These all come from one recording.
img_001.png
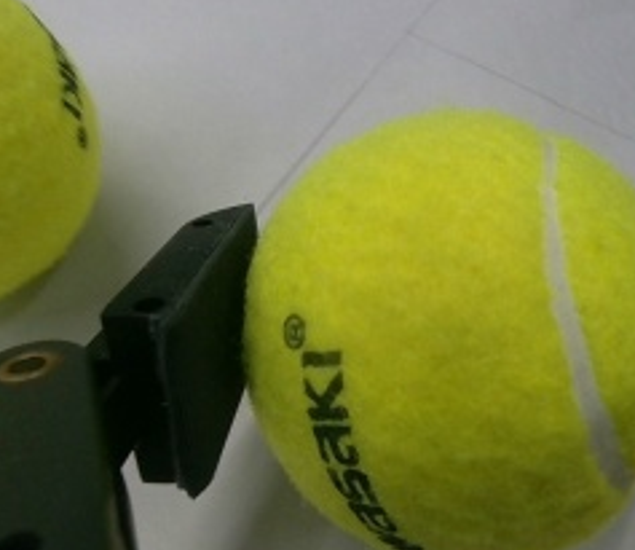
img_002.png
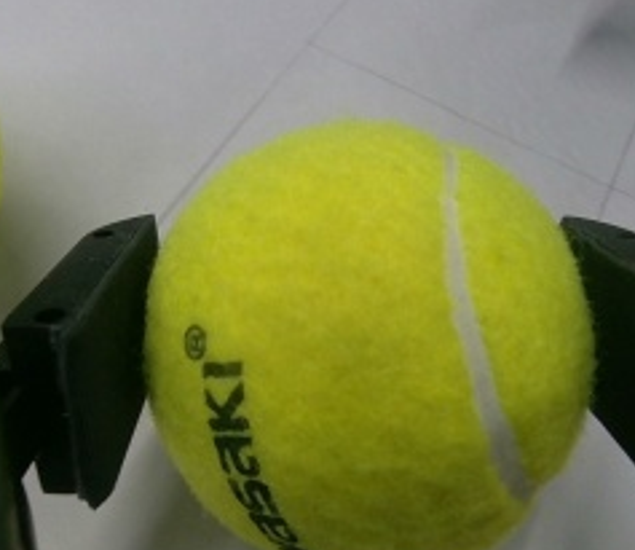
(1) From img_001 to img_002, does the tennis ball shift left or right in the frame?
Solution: left
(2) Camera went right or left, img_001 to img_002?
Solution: right
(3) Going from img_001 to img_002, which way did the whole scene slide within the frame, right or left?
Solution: left
